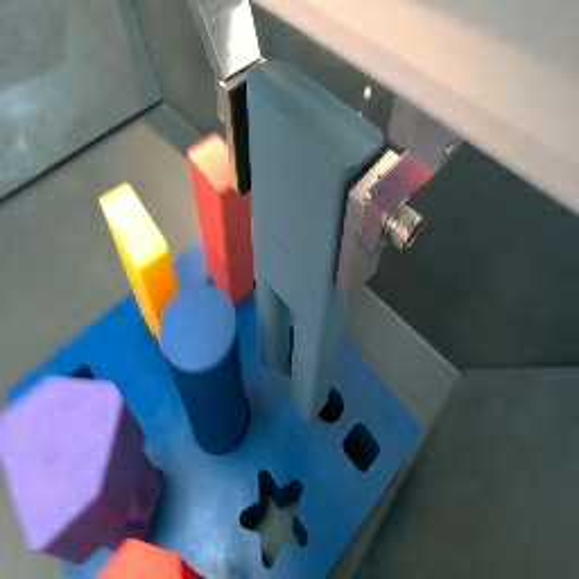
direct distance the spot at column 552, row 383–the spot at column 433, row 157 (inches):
10.1
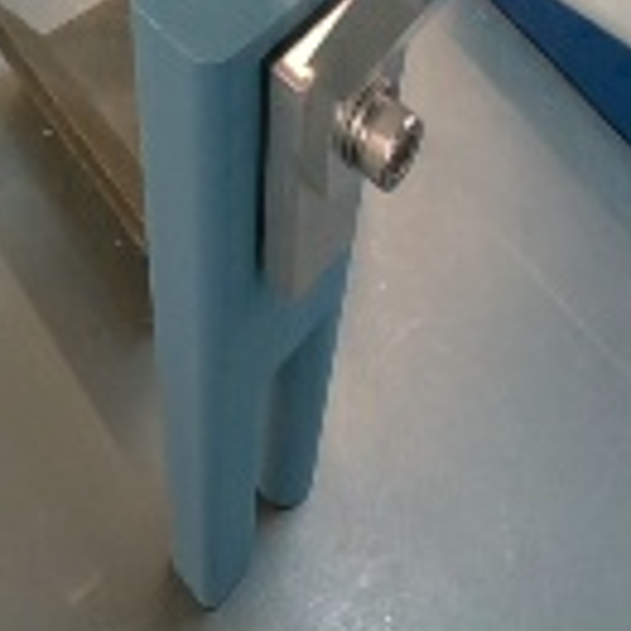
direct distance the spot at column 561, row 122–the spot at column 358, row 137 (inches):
9.8
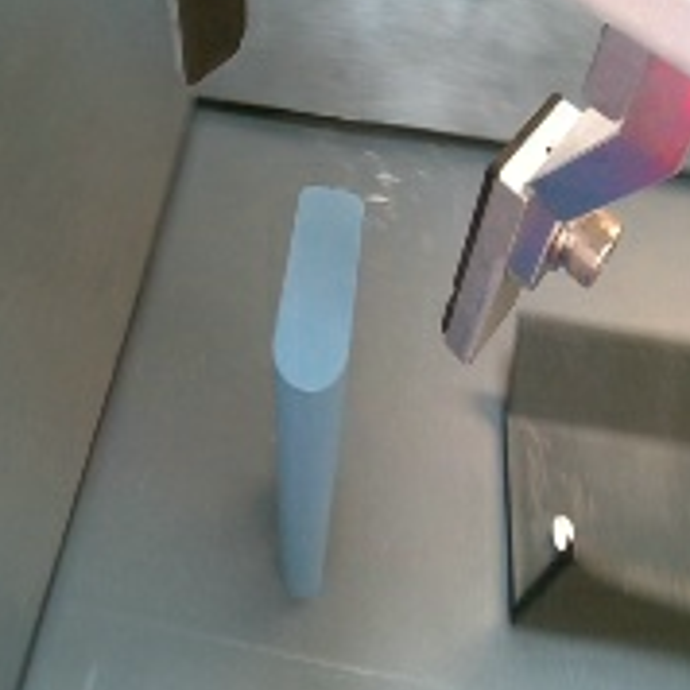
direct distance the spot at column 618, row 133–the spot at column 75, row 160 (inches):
11.5
